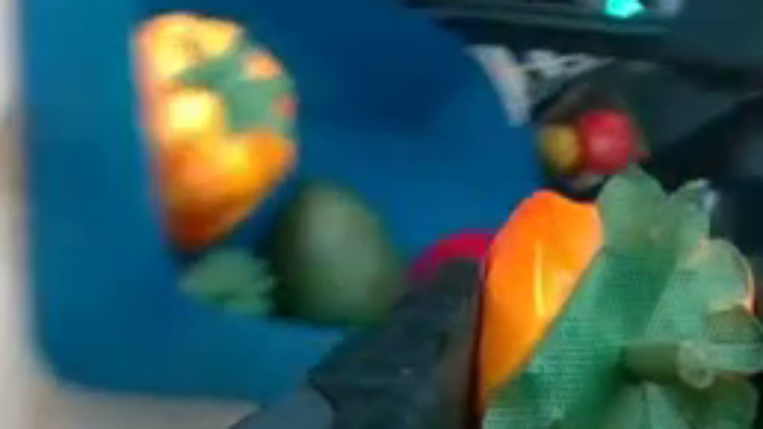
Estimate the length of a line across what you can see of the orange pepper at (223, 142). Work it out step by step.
Actual span ≈ 7.1 cm
Edge pixels: (203, 18), (237, 222)
Span in the image = √((237 - 203)² + (222 - 18)²) = 207 px
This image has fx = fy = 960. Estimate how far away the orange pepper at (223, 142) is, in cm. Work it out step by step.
Distance = focal length × actual span / span in the image = 960 × 7.1 / 207 = 32.9 cm
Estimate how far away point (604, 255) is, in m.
0.097
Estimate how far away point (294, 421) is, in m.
0.066
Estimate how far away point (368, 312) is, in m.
0.360
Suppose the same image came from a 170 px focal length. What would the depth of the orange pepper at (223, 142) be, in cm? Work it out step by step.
Distance = focal length × actual span / span in the image = 170 × 7.1 / 207 = 5.8 cm
